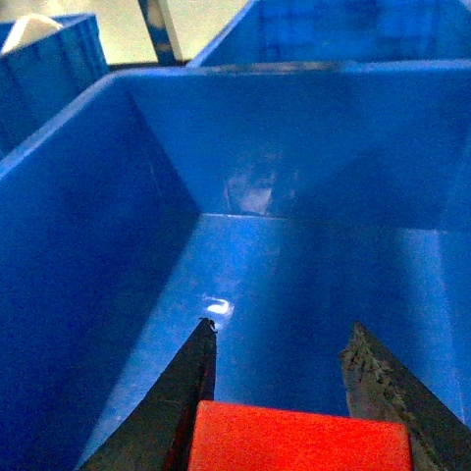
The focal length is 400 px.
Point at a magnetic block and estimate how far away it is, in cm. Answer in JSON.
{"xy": [299, 440], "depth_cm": 6.6}
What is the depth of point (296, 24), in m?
0.677
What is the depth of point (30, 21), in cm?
71.3
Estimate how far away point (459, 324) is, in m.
0.307
